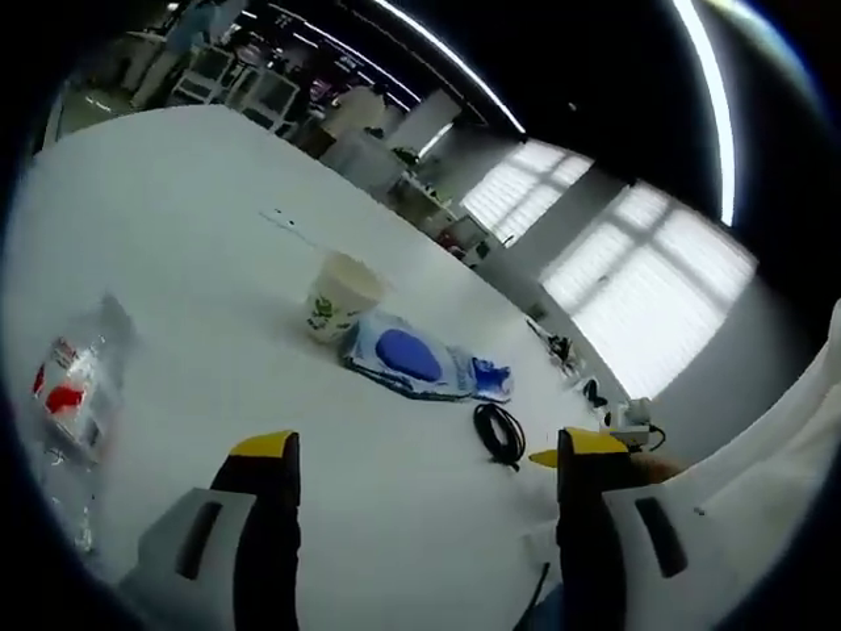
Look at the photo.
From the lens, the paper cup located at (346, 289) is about 24.9 centimetres away.
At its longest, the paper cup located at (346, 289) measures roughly 9.5 centimetres.
